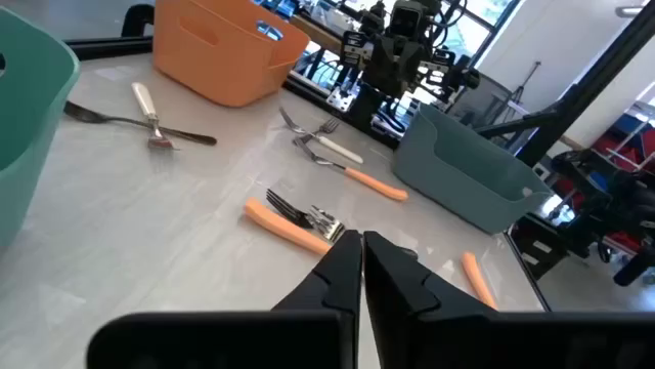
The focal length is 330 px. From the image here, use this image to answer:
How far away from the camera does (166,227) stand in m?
0.28

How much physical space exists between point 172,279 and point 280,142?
0.30 meters

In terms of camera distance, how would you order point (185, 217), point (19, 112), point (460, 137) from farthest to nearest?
1. point (460, 137)
2. point (185, 217)
3. point (19, 112)

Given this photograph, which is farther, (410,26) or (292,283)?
(410,26)

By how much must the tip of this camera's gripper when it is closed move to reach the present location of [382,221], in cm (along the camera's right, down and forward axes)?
(6.4, 3.0, 36.5)

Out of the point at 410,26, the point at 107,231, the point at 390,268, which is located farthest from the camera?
the point at 410,26

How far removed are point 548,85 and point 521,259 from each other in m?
3.90

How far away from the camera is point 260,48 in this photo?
1.497 ft

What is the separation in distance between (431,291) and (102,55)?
21.40 inches

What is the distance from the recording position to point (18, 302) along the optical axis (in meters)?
0.19

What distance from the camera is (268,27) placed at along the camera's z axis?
676 mm

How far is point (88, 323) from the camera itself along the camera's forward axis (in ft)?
0.66

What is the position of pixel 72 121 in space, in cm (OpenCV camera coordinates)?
(-25.5, -6.6, 32.4)

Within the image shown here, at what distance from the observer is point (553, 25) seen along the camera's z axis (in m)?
3.38

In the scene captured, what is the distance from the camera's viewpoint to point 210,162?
0.38 meters

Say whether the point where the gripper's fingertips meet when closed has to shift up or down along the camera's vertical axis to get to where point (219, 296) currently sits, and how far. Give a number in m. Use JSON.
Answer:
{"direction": "down", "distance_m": 0.067}

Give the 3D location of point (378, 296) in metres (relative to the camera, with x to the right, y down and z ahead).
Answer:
(0.012, 0.028, 0.085)

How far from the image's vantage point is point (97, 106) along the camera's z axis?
36.1 centimetres

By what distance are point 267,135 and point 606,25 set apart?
14.114 ft

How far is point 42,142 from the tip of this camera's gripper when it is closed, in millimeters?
180

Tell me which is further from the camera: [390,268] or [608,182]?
[608,182]

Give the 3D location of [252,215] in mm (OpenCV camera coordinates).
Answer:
(-78, 28, 332)

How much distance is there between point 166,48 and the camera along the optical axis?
469mm

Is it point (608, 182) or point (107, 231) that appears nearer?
point (107, 231)

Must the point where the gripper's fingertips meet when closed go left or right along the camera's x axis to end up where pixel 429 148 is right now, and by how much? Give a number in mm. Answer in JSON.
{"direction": "right", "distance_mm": 160}

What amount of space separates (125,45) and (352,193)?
40.0 cm

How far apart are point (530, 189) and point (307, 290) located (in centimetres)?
71.4
